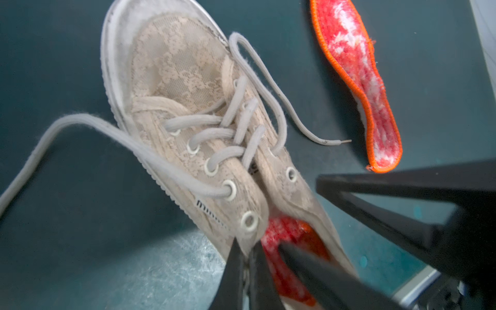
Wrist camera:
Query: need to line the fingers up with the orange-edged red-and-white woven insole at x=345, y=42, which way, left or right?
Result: Hmm, right.
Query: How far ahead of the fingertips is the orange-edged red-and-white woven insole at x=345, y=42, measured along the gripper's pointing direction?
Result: Approximately 0.17 metres.
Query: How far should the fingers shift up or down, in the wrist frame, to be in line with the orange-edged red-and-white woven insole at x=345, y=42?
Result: Jog 0.10 metres up.
